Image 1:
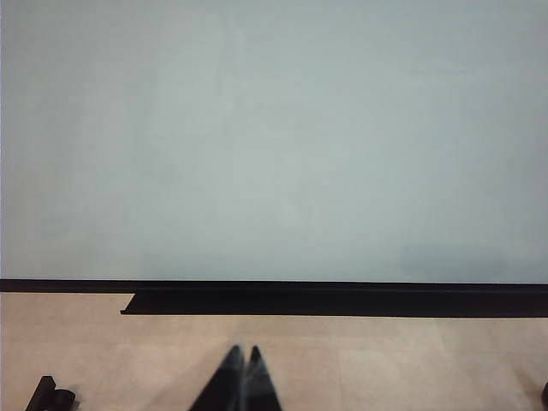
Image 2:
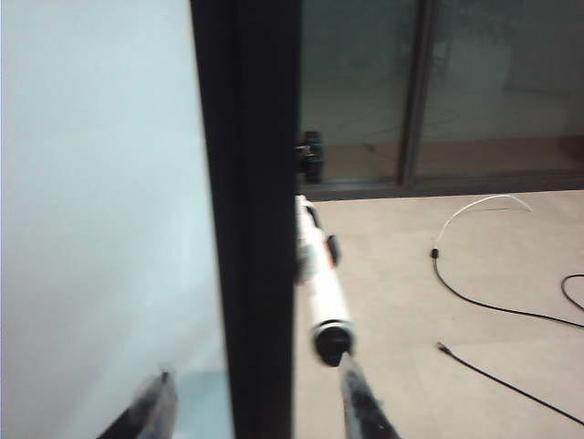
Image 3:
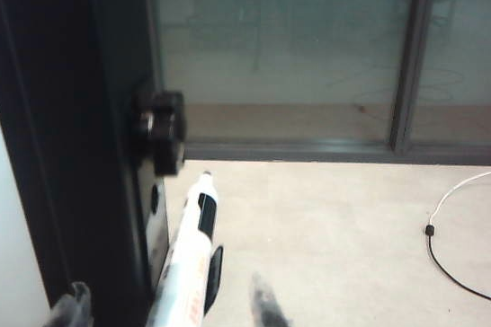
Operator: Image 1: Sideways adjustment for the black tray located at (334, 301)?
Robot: Right 7.5 centimeters
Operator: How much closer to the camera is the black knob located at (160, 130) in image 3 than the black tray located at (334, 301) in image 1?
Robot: 40.5 centimeters
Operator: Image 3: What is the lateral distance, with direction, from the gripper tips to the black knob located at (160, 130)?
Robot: Left 0.3 centimeters
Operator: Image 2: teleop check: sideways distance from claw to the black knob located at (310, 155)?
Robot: Right 1.2 centimeters
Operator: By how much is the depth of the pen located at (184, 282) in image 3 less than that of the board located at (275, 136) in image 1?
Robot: 32.6 centimeters
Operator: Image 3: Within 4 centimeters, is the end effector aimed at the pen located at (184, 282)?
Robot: Yes
